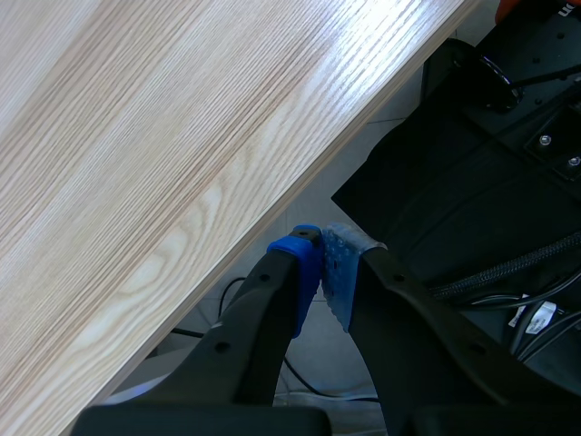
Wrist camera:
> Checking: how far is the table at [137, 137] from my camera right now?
22.1 centimetres
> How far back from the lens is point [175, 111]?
21.3 centimetres
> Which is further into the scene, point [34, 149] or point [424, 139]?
point [424, 139]
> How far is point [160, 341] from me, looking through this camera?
20.6 centimetres
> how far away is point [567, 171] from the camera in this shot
32.1 centimetres
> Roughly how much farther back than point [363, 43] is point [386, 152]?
21.5 centimetres
